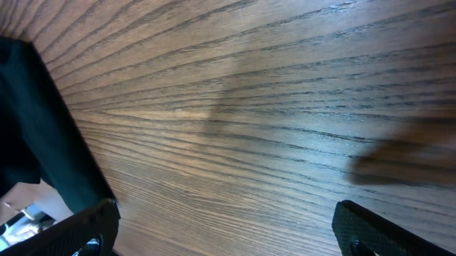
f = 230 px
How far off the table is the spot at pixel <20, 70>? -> 1.7 centimeters.
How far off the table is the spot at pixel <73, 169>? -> 2.1 centimeters.
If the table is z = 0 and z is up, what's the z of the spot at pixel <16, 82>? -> 2.1 centimeters.
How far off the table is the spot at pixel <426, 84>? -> 0.0 centimeters.
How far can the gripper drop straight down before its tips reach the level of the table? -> 3.8 centimeters.
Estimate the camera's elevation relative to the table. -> 8.5 centimeters.
